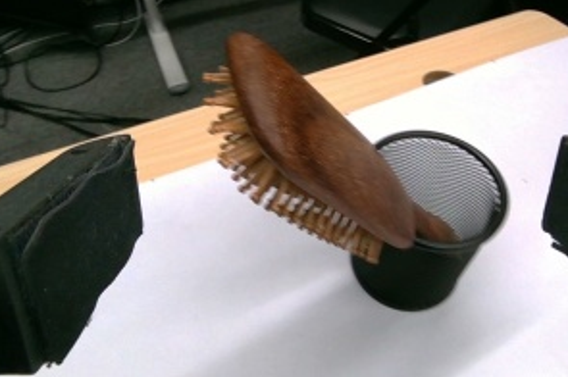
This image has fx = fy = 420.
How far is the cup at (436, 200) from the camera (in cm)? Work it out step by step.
Physical size ≈ 12.4 cm
Opposite edges: (414, 310), (450, 137)
Size in pixels = √((450 − 414)² + (310 − 137)²) = 177 px
Depth = focal length × physical size ÷ size in pixels = 420 × 12.4 ÷ 177 = 29.4 cm
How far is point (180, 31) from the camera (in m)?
1.623
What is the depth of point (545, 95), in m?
0.461
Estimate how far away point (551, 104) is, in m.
0.452
